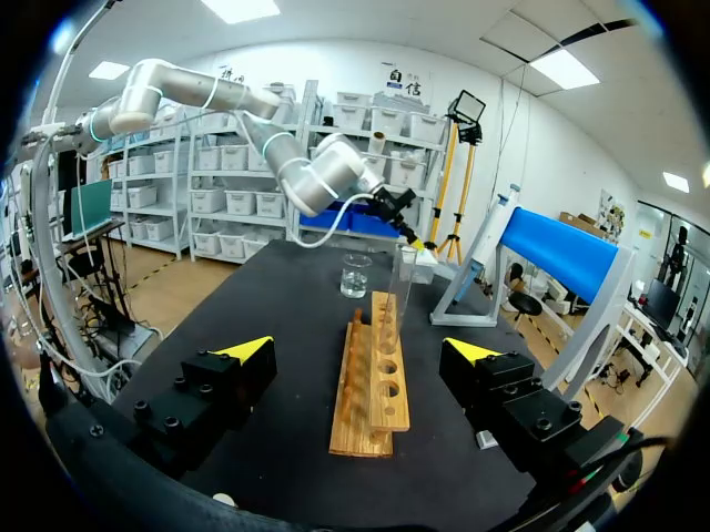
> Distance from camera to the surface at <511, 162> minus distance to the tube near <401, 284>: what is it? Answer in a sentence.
That's about 1.94 m.
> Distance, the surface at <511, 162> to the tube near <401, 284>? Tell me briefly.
Estimated: 2.86 m.
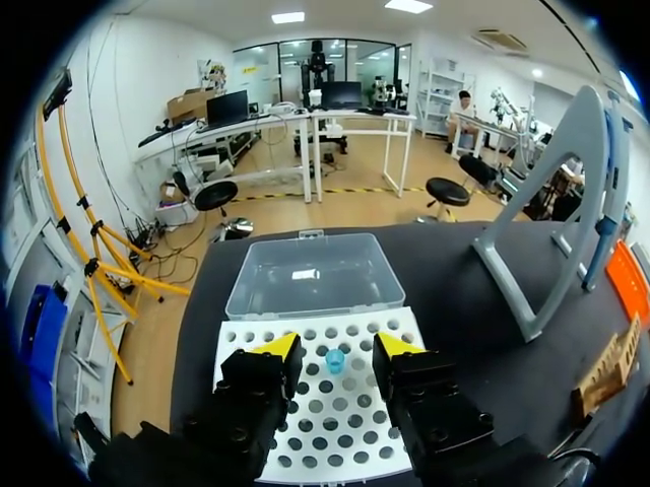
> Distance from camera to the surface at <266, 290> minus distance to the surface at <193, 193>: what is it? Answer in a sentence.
That's about -1.34 m.
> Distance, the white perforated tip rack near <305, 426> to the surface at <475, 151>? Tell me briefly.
Estimated: 3.27 m.
